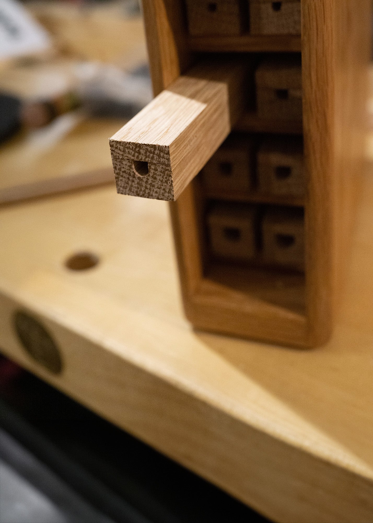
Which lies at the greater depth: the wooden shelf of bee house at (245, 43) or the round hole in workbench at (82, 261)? The round hole in workbench, by depth.
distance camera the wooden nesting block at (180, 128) Somewhere near 27.8 cm.
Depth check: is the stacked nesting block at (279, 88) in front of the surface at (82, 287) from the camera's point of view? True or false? True
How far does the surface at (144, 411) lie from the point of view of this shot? It's 38.5 cm away.
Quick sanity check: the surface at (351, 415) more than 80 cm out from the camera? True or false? False
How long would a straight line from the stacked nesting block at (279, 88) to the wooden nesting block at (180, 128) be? Around 6.5 cm.
